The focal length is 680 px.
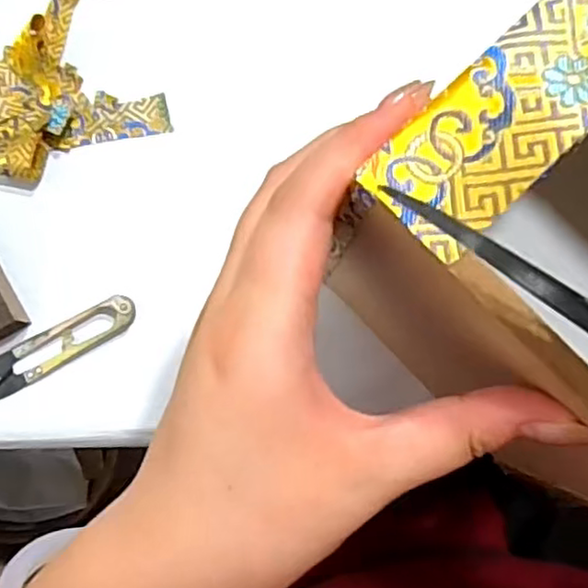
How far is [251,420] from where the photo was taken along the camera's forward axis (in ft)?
0.62

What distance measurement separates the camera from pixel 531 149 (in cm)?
17.9

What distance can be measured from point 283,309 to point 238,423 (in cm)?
3.5

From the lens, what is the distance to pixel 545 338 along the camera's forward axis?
0.18 meters

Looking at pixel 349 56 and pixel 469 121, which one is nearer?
pixel 469 121

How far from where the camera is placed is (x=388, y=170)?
0.18 metres

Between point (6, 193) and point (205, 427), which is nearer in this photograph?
point (205, 427)

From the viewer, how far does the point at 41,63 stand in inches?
14.25

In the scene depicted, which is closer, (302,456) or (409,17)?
(302,456)

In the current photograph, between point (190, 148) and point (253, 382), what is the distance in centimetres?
20.9

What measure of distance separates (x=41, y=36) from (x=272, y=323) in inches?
10.41

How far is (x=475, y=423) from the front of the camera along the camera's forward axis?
0.20m

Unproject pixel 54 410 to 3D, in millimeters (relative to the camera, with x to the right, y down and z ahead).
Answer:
(-131, 64, 356)

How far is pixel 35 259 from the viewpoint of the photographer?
1.174ft

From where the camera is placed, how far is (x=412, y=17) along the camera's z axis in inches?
14.64

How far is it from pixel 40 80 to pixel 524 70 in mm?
271

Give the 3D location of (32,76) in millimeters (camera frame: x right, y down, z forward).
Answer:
(-143, -117, 360)

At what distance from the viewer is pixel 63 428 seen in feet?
1.17

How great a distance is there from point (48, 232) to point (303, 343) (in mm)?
224

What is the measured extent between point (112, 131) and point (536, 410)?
10.50 inches

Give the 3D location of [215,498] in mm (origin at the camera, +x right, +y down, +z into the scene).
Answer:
(-23, 60, 193)
